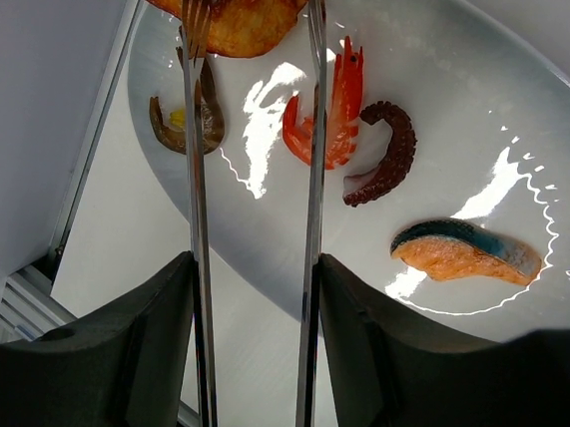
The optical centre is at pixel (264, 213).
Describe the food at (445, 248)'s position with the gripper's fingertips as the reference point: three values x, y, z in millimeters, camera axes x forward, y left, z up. (75, -107, -1)
